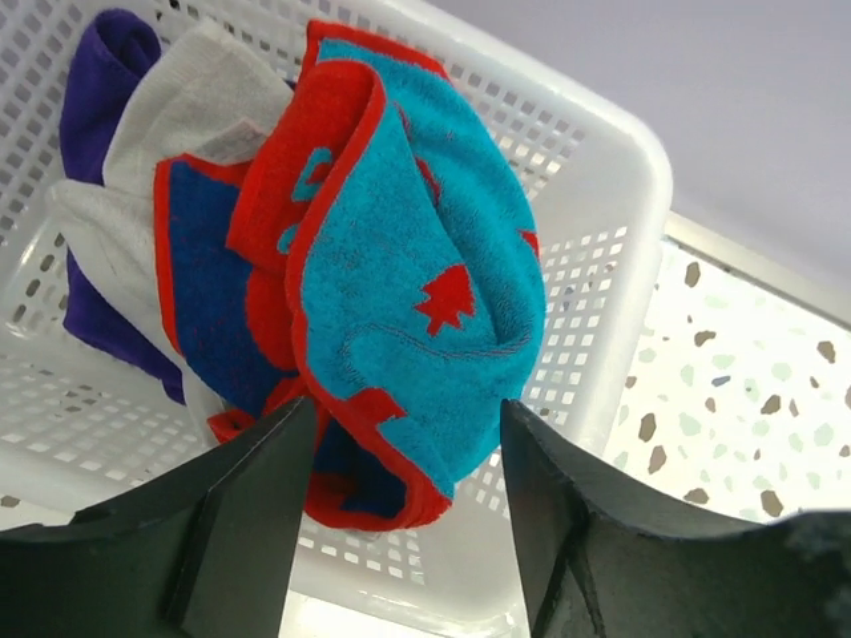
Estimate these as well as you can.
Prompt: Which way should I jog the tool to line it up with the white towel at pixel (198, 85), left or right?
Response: left

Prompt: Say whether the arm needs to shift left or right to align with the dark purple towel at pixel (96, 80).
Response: left

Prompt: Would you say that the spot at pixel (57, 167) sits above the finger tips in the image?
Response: yes

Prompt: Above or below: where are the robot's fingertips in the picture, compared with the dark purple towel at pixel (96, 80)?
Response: below

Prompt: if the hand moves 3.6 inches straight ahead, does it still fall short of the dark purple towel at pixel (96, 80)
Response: yes

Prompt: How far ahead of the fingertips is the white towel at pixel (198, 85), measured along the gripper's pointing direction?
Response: about 6.8 inches

